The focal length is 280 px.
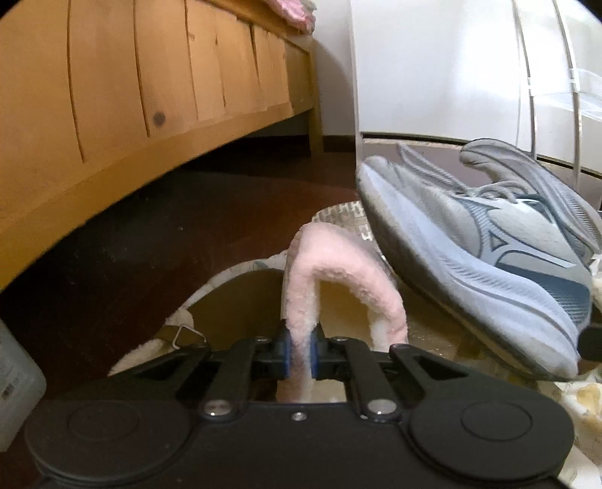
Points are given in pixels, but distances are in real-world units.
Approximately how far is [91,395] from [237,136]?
35.2 centimetres

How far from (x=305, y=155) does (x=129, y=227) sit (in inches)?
23.56

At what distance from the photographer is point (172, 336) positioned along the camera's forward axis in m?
0.19

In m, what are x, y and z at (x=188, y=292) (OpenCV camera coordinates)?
(-0.141, 0.044, 0.334)

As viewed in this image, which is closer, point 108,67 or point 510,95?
point 108,67

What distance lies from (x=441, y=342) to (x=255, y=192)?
521 mm

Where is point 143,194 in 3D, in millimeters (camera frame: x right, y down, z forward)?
(-444, -178, 697)

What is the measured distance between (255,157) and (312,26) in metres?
0.50

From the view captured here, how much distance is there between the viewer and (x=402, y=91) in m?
0.46

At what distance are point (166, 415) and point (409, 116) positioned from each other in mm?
597

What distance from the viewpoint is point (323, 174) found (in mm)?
697

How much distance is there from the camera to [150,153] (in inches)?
7.66

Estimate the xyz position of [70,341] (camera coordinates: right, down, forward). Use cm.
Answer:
(-28.6, 10.6, 25.2)

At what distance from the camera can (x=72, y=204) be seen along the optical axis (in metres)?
0.13

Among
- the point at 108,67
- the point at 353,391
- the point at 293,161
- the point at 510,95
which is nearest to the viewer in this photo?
the point at 353,391

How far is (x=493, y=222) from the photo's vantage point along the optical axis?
0.528 ft

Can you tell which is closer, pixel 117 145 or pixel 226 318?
pixel 117 145

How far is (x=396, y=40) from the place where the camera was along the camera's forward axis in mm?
405

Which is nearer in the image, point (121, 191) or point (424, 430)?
point (424, 430)

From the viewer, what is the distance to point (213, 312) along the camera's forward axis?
22.4 cm

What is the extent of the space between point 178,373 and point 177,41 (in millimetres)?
287

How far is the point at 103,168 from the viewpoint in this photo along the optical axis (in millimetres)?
150

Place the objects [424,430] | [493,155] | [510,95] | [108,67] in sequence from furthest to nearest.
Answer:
[510,95] > [493,155] > [108,67] > [424,430]
